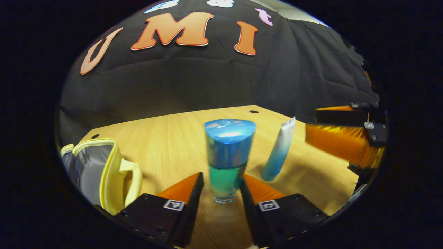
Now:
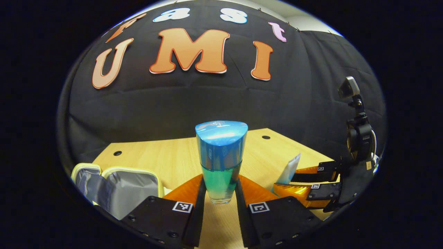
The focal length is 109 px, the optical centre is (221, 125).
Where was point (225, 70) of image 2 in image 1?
[206, 43]
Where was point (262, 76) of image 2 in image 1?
[247, 51]
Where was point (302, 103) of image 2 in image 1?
[291, 78]
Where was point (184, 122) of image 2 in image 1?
[165, 98]
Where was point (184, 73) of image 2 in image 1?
[164, 47]
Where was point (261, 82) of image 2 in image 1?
[246, 56]
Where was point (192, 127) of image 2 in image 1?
[171, 102]
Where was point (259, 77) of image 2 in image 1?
[244, 52]
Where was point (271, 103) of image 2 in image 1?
[258, 79]
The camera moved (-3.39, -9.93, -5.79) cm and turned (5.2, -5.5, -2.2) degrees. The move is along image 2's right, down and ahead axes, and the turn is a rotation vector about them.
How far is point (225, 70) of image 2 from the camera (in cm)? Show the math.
Match in image 1: (206, 43)
Lens distortion: too large to triangulate
Depth by eye ≈ 48.1 cm
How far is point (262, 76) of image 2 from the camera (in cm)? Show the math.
Match in image 1: (247, 51)
Lens distortion: too large to triangulate
Depth by eye ≈ 55.9 cm
